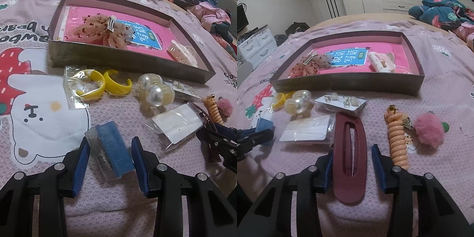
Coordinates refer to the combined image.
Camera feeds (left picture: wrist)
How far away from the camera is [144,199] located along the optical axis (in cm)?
11.0

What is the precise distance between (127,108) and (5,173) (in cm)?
13.7

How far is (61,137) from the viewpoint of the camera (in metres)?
0.11

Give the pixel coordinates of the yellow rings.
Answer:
[103,84]

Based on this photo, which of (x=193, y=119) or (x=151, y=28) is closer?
(x=193, y=119)

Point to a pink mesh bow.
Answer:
(103, 31)

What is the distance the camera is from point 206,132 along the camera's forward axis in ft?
0.51

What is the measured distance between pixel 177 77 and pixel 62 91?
178mm

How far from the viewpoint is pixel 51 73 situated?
138 mm

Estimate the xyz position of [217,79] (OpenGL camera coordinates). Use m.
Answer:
(0.258, 0.093, -0.280)

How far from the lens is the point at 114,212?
0.10m

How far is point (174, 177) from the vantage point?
70mm

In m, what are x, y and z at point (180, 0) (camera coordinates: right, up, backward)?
(0.527, 0.930, -0.718)

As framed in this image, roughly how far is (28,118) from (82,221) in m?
0.10

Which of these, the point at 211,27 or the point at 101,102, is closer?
the point at 101,102

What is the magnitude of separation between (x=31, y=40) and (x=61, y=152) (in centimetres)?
16.5

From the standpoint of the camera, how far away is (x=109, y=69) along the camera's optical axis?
16.2 centimetres

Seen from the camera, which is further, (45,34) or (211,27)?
(211,27)

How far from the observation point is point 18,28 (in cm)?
14.0
